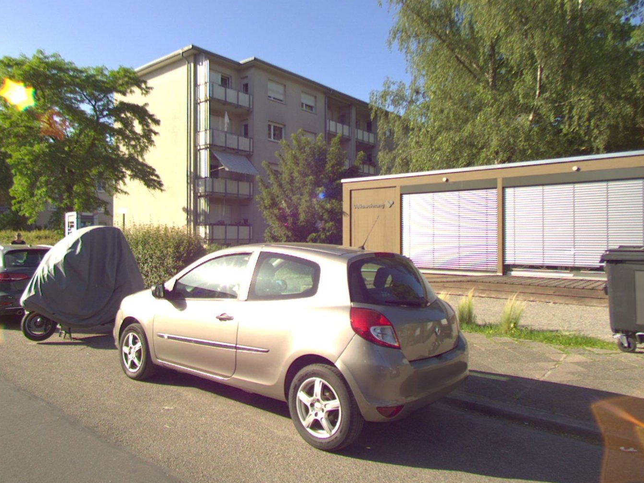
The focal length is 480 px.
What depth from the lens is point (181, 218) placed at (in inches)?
1094

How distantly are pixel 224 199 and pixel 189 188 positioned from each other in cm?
225

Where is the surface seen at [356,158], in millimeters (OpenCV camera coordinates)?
(1216, -2908, 17627)

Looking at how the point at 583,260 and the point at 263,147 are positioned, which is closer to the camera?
the point at 583,260

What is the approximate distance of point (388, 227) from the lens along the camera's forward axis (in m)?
14.3

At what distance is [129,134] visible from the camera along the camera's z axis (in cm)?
2546

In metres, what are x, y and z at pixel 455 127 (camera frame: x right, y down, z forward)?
(4.92, -4.16, 18.56)

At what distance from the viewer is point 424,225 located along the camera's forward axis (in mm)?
13660

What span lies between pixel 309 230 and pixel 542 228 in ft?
23.2

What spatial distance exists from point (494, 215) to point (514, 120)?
194 inches

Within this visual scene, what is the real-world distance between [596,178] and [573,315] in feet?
13.4

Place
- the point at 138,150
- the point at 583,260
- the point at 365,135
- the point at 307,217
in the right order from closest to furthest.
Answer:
the point at 583,260, the point at 307,217, the point at 138,150, the point at 365,135

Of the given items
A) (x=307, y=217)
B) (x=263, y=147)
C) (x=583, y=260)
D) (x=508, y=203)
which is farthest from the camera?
(x=263, y=147)

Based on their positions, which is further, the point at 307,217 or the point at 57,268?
the point at 307,217

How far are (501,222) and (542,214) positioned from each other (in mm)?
908

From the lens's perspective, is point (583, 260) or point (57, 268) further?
point (583, 260)

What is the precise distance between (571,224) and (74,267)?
1047 cm

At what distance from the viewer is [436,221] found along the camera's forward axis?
13.4 meters

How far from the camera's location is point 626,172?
35.9 ft

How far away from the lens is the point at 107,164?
2182cm

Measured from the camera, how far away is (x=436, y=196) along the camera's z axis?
13425 mm

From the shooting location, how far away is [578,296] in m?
9.64

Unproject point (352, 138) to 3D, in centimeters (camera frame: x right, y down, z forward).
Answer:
(232, -796, 3853)
